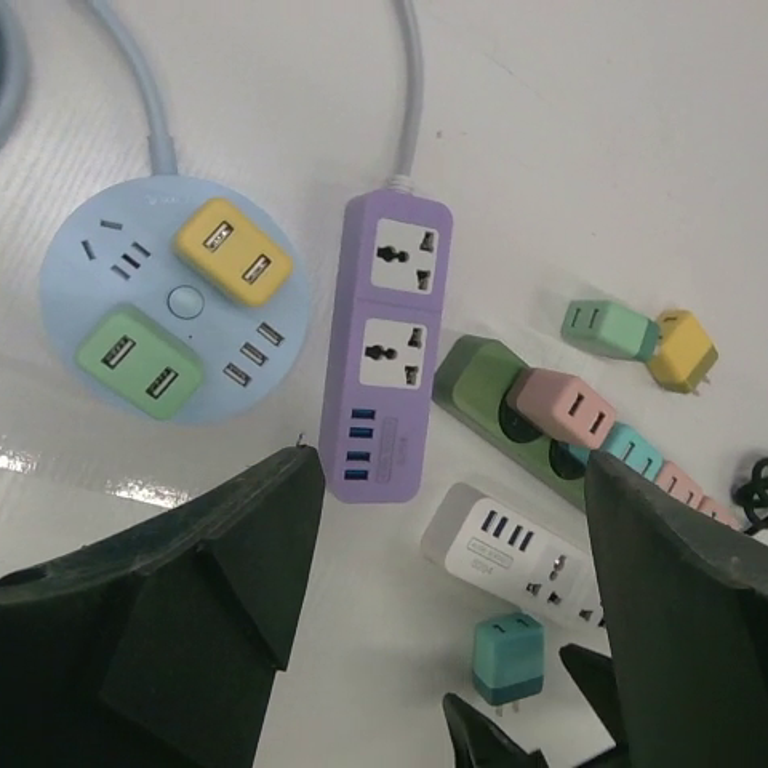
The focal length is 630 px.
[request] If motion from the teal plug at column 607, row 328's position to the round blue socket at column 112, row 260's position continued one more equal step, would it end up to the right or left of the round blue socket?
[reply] left
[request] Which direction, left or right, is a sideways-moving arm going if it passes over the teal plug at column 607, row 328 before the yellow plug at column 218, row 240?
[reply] left
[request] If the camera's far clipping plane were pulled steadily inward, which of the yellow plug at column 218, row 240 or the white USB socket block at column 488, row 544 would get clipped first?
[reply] the white USB socket block
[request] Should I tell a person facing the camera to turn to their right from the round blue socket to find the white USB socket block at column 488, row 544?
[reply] no
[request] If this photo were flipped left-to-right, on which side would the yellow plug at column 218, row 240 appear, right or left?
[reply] right
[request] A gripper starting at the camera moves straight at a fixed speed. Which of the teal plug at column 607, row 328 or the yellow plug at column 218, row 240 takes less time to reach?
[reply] the yellow plug
